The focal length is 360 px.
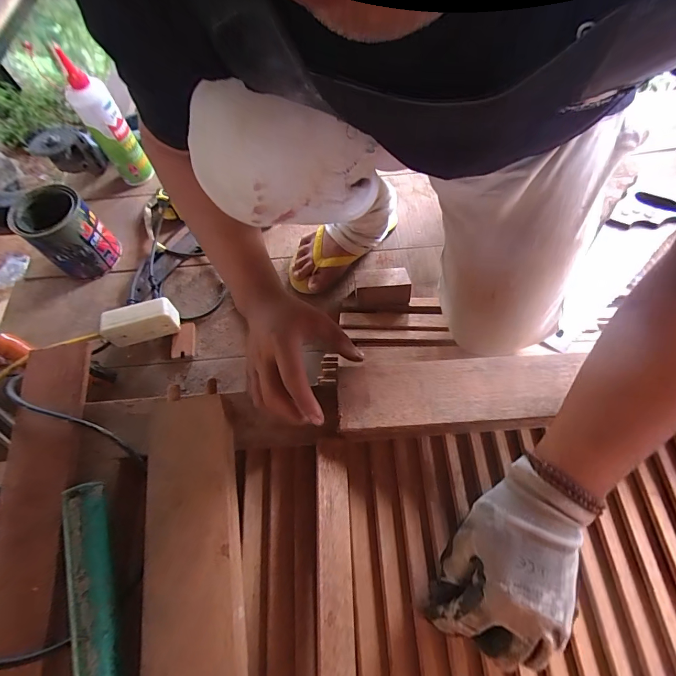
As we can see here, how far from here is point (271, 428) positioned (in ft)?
1.248

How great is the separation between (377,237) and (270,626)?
54.5 cm

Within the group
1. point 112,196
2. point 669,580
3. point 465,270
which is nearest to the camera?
point 669,580

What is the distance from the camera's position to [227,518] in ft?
1.036

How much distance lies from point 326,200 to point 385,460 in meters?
0.259

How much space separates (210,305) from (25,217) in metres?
0.329

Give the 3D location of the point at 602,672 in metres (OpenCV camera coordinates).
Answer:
(0.216, 0.272, 0.297)

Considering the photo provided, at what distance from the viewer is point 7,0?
1233 millimetres

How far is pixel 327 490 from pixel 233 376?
30.7cm

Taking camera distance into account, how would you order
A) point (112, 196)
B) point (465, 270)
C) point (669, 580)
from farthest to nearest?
point (112, 196) > point (465, 270) > point (669, 580)

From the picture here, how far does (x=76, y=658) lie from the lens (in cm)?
27.3

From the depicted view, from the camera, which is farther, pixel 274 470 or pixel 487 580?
pixel 274 470

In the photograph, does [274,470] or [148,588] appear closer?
[148,588]

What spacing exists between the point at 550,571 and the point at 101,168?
101.1 cm

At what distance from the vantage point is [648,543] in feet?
1.085

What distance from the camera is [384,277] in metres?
0.601

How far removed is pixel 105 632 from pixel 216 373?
354 mm

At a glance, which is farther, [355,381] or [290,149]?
[355,381]

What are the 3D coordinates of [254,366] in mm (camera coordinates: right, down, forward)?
(-81, 27, 354)

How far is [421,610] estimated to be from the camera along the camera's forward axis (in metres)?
0.316

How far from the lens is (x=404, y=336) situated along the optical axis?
0.575 m

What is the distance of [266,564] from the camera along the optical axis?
0.339 m

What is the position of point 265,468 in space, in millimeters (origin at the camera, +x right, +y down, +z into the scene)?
(-74, 133, 372)
